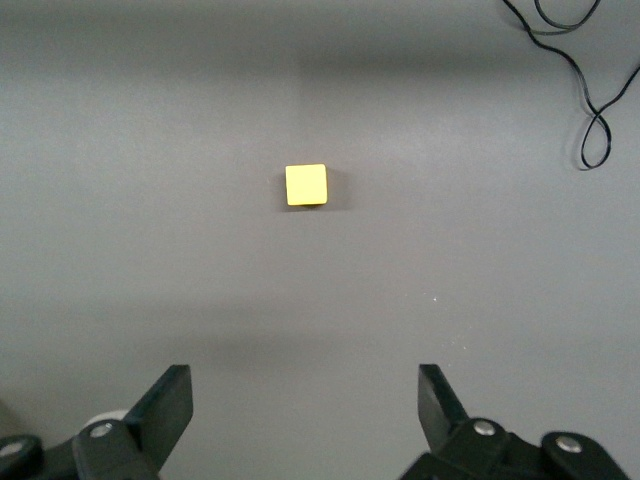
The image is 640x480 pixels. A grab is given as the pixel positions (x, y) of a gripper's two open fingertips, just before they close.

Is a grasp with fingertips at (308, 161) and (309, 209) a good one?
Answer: Yes

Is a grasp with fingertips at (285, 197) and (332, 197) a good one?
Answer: Yes

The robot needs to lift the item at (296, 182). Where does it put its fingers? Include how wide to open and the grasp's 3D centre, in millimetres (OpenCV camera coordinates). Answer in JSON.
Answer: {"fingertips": [[282, 186], [334, 185]], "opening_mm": 71, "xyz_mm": [-19, -76, 529]}

